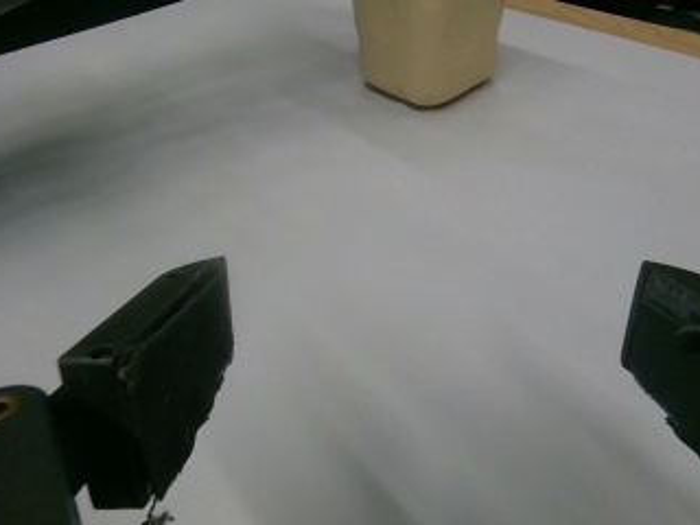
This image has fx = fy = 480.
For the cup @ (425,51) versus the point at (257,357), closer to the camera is the point at (257,357).
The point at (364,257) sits 24.1 cm from the camera.
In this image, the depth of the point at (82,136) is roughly 36.2 cm.
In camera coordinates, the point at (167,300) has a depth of 7.6 cm.
